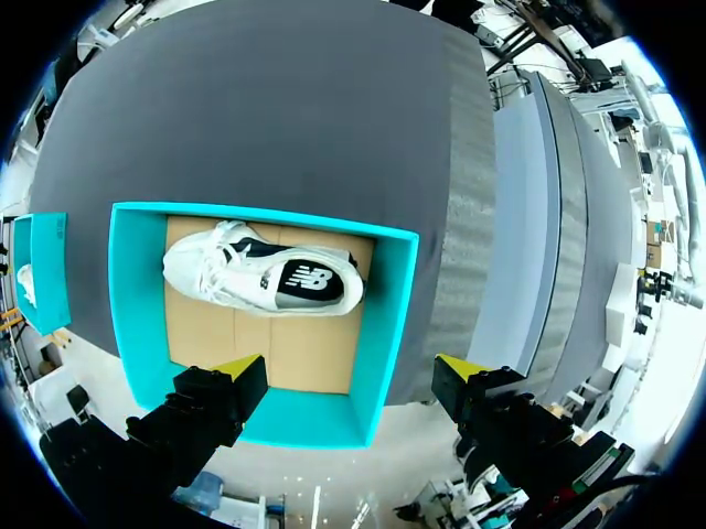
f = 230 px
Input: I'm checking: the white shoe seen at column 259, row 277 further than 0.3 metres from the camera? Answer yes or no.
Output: No.
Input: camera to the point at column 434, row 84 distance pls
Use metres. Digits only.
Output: 0.341
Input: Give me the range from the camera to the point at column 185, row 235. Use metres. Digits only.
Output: 0.307
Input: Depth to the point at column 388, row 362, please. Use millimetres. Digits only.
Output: 248
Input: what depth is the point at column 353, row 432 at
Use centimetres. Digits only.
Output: 29.0
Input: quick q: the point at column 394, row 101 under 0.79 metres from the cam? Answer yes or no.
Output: Yes.
